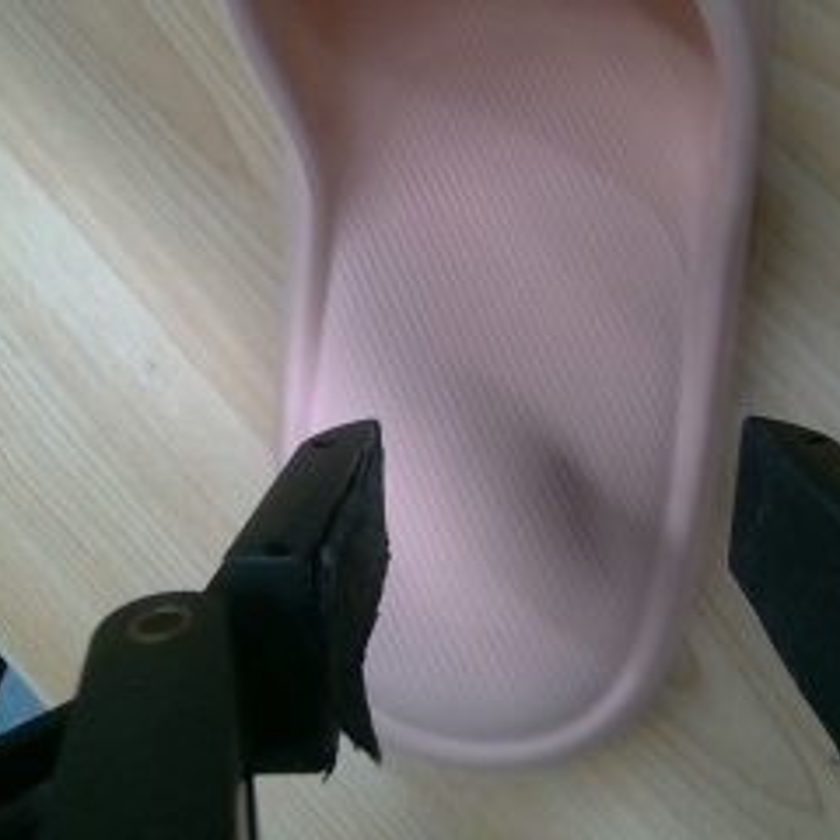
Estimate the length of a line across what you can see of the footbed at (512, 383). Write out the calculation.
Physical span ≈ 8.4 cm
Edge pixels: (285, 383), (722, 383)
Span in pixels = 722 - 285 = 437 px
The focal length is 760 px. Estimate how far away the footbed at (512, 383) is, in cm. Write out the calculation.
Depth = focal length · physical span / span in pixels = 760 · 8.4 / 437 = 14.6 cm
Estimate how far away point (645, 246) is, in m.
0.145
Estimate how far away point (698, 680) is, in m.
0.170
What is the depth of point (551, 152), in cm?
15.0
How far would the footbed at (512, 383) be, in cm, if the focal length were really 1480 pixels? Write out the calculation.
Depth = focal length · physical span / span in pixels = 1480 · 8.4 / 437 = 28.4 cm
